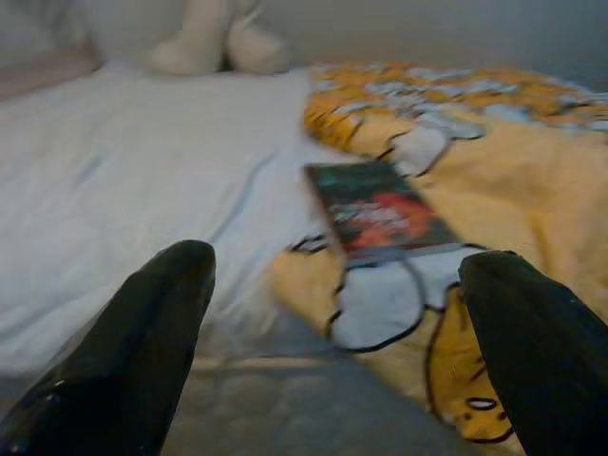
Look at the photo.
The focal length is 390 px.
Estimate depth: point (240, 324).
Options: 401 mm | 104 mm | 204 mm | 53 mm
401 mm

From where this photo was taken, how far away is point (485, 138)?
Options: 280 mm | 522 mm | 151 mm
522 mm

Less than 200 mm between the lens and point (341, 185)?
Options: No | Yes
No

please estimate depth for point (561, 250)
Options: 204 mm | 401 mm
401 mm

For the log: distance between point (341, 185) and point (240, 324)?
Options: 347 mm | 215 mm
215 mm

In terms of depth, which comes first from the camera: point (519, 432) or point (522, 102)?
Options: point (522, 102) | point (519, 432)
point (519, 432)

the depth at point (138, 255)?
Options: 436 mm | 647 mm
436 mm

